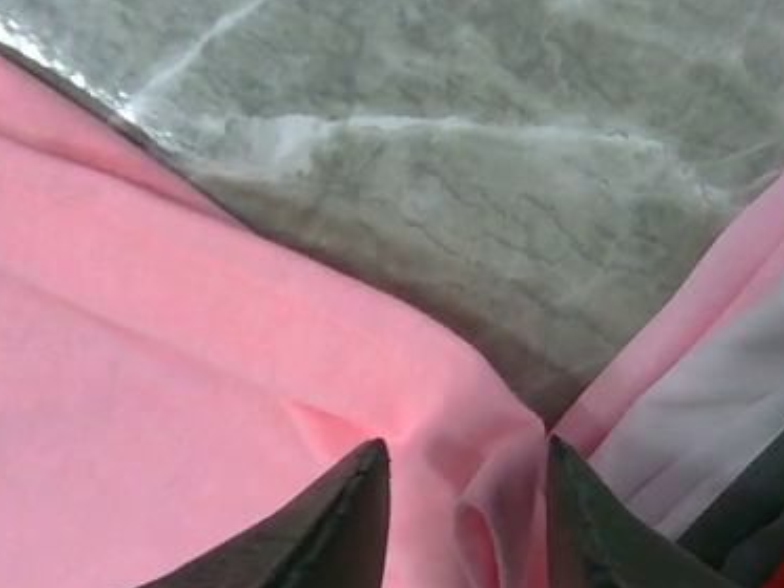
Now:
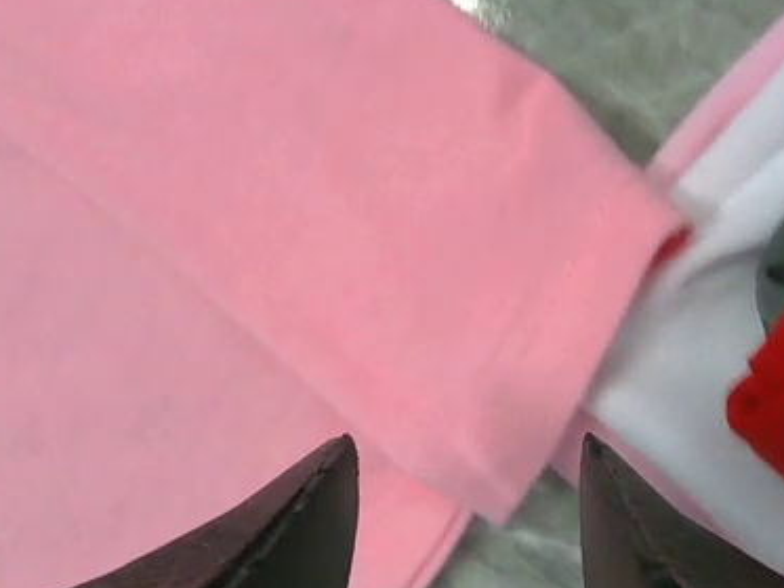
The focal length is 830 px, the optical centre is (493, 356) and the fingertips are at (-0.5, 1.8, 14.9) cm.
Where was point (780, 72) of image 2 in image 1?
[621, 423]
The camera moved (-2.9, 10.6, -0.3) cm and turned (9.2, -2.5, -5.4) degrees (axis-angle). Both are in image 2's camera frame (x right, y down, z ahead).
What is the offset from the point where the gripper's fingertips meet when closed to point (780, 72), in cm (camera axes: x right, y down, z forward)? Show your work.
In image 1: (621, 423)
Lens distortion: small
Without the rotation = (621, 423) rotated by (-9.2, 2.5, 5.4) degrees = (649, 575)
Parallax in y = 575 − 72 = 503 px
Pixels from centre = 575 − 356 = 219 px
Depth = (focal length × move down − pixels from centre × move ahead) / parallax = (830 × 10.6 − 219 × (-0.3)) / 503 = (8798 − (-65.7)) / 503 = 8863.7 / 503 = 17.6 cm
Right of the camera = (x − centre x) × depth / focal length = (780 − 493) × 17.6 / 830 = 6.1 cm
Down from the camera = (y − centre y) × depth / focal length = (72 − 356) × 17.6 / 830 = -6.0 cm
Offset = (right, down, depth) − fingertips = (6.1, -6.0, 17.6) − (-0.5, 1.8, 14.9) = (6.6, -7.8, 2.7) cm
Between the fingers? no
